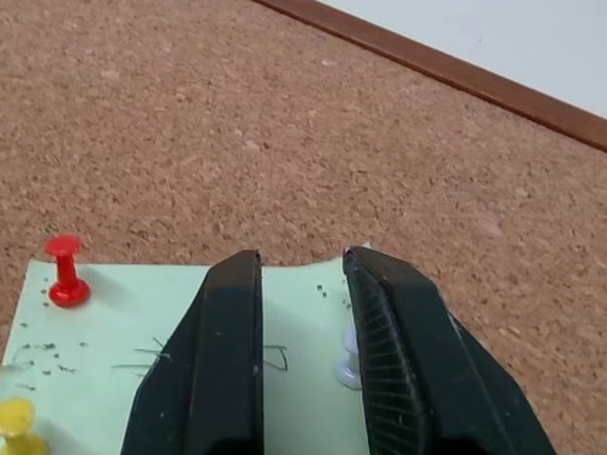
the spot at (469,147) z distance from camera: 17.4 centimeters
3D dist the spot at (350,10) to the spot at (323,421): 20.6 centimeters
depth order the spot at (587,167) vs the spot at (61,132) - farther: the spot at (587,167)
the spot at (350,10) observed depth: 25.6 centimeters
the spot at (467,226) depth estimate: 14.7 centimeters
